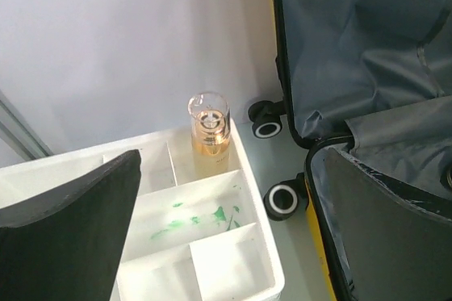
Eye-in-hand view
[request] Is it true that the luggage is anywhere but the left half of the image?
[reply] yes
[request] From the point of view of a person staring straight into this camera, is the luggage toward their left or right?
[reply] left
